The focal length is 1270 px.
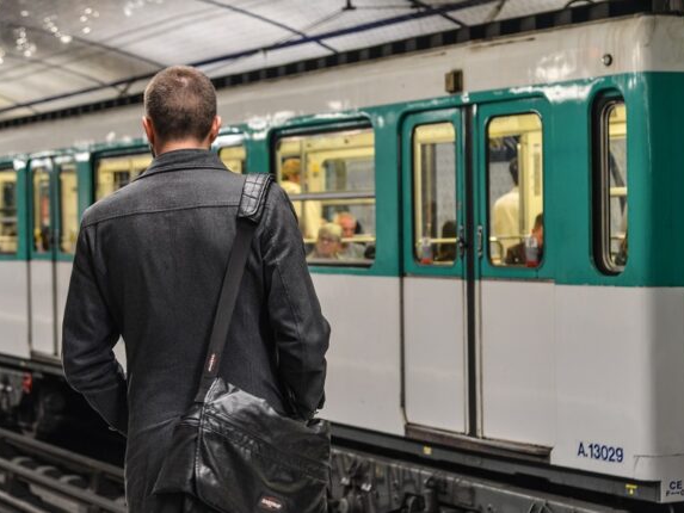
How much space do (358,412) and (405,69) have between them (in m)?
2.18

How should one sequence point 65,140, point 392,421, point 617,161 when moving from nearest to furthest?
point 617,161, point 392,421, point 65,140

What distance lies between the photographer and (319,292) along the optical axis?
8.44 metres

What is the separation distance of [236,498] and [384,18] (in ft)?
25.0

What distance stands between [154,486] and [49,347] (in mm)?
9599

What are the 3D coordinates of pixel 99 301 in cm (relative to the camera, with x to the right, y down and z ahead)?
(-67, 12, 349)

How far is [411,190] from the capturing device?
7.56 meters

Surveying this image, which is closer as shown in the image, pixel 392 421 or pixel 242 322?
pixel 242 322

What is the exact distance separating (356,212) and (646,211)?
7.79 ft

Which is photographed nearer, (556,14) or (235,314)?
(235,314)

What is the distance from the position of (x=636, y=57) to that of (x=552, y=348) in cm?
156

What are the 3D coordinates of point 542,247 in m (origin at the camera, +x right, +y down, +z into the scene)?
(1.06, -0.05, 6.69)

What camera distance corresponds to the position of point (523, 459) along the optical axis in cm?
678

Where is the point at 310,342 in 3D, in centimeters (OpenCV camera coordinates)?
(-8, 23, 337)

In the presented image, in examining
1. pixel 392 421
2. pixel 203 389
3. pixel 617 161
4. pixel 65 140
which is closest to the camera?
pixel 203 389

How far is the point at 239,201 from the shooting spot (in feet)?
11.0

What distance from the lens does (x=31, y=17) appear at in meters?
12.3

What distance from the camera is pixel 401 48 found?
304 inches

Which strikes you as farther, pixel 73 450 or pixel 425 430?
pixel 73 450

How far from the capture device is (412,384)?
759 centimetres

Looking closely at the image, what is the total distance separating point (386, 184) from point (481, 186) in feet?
2.85

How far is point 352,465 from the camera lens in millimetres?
8203

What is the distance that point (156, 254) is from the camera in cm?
338
